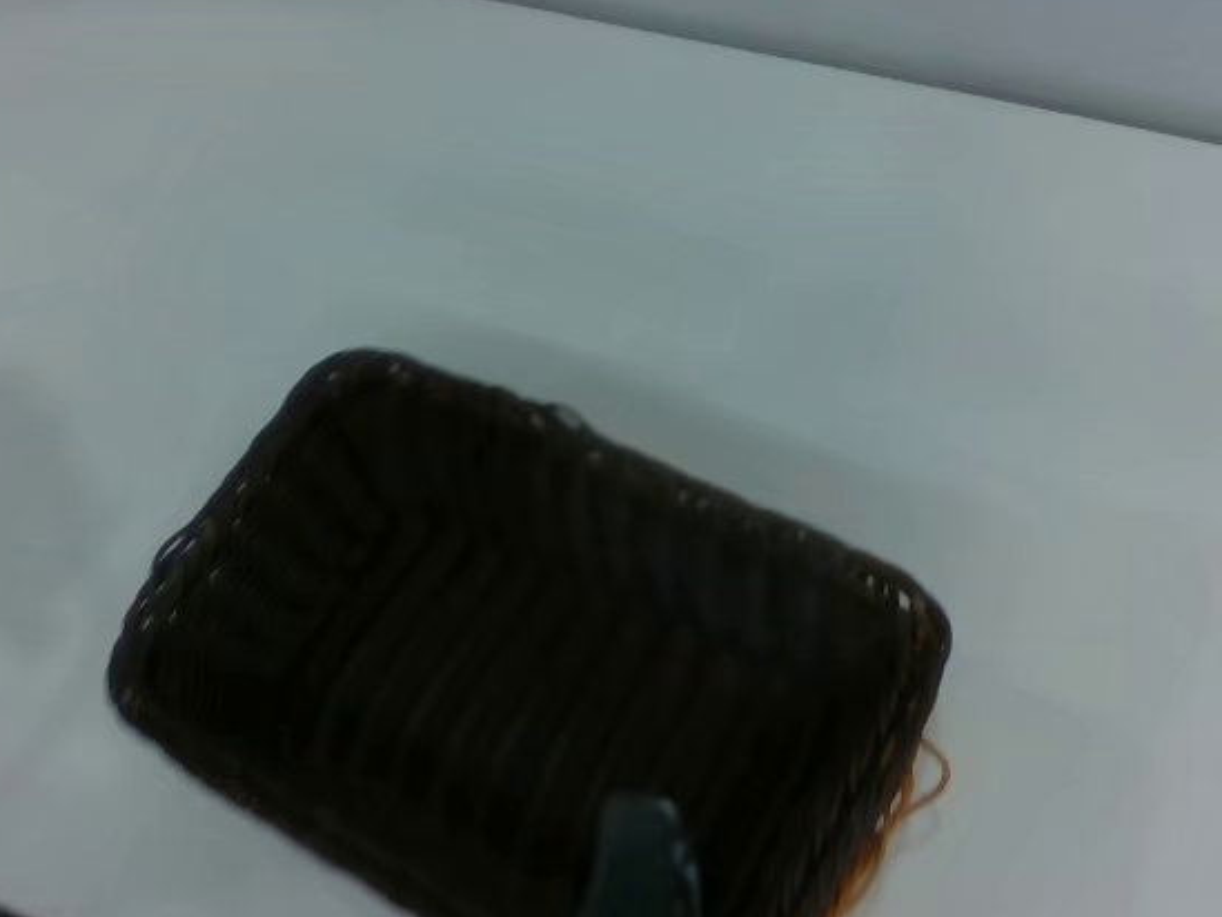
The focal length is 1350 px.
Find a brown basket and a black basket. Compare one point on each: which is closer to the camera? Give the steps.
Brown basket: pixel (826, 797), depth ≈ 48.5 cm
Black basket: pixel (510, 686), depth ≈ 65.1 cm
Comparison: 48.5 < 65.1
Answer: brown basket
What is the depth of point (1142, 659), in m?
0.62
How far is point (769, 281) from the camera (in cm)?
74.1
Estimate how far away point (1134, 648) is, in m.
0.62
